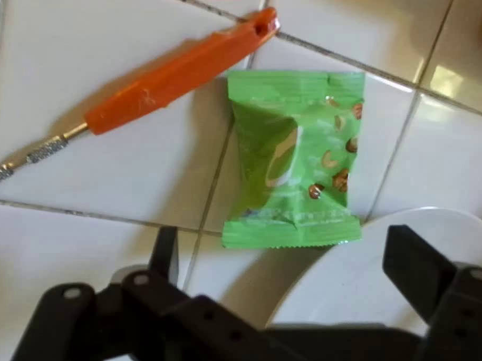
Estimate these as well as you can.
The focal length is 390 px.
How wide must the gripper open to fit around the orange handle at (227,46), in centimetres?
1.6 centimetres
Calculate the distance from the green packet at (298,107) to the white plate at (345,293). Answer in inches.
5.2 inches
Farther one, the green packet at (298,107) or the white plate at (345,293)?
The white plate
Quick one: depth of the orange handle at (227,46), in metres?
0.178 metres
